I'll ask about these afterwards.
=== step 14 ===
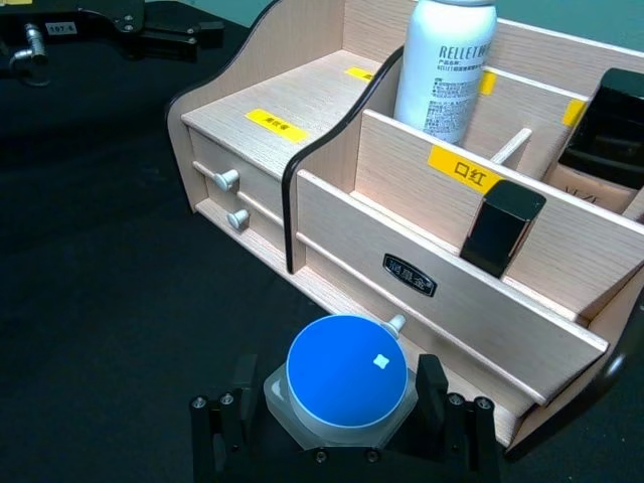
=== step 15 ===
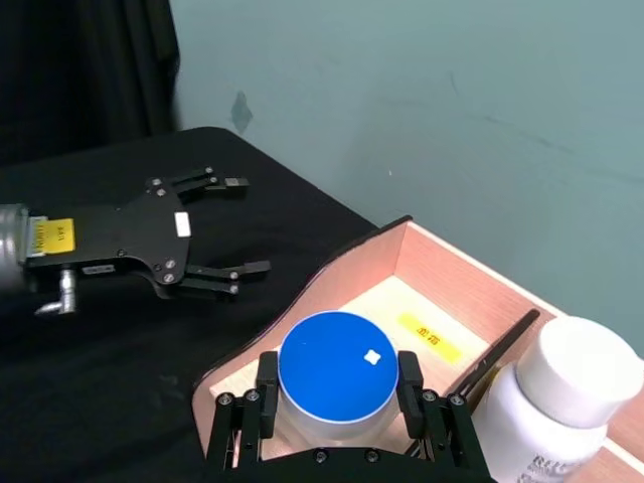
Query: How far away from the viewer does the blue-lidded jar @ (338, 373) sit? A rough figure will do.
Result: Approximately 15 cm
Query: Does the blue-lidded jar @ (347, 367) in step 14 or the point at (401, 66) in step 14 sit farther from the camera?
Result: The point at (401, 66) in step 14
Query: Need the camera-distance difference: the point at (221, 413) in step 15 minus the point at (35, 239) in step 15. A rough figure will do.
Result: Approximately -11 cm
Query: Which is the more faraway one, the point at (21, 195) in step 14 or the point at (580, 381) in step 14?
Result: The point at (21, 195) in step 14
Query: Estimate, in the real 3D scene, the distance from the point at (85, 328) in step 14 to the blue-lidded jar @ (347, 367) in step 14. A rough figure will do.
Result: Approximately 18 cm
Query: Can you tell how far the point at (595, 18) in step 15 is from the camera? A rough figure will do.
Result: Approximately 29 cm
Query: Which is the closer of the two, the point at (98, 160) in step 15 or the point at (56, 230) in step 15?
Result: The point at (56, 230) in step 15
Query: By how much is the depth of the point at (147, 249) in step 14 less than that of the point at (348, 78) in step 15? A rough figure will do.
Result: 19 cm
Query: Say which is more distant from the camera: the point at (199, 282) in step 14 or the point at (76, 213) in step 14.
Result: The point at (76, 213) in step 14
